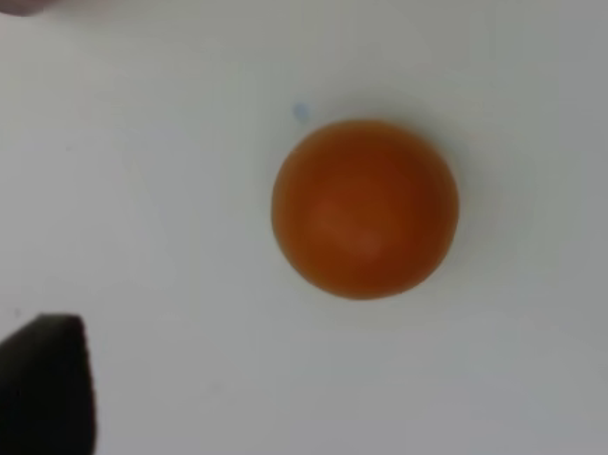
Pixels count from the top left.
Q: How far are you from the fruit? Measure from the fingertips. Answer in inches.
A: Approx. 6.2 inches
